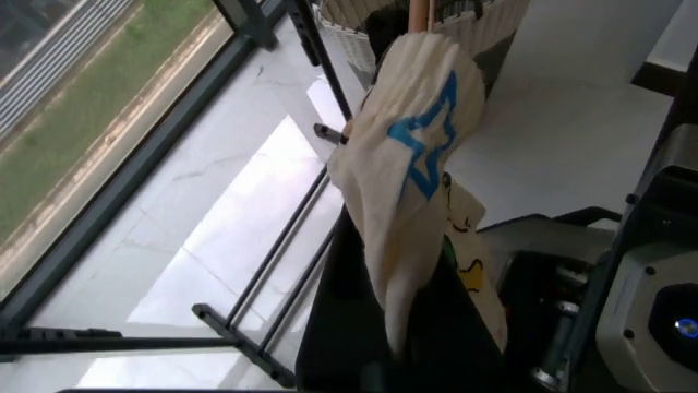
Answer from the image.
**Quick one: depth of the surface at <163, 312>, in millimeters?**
1206 mm

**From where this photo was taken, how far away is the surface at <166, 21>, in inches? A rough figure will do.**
51 in

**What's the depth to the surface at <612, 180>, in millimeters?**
1016 mm

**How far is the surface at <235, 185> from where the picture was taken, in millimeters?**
1338 mm

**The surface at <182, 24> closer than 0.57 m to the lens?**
no

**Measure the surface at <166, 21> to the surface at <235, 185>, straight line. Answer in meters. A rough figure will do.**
0.65 m

